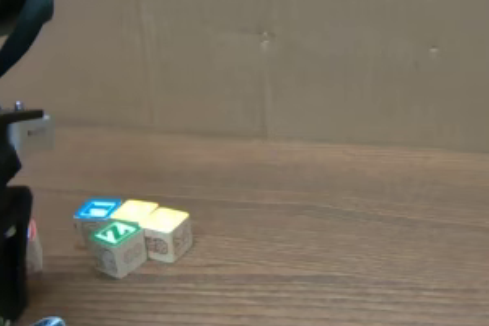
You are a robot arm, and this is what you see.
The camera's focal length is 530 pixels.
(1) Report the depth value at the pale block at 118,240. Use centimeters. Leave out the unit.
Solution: 39.8
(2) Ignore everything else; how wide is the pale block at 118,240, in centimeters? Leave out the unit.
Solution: 3.7
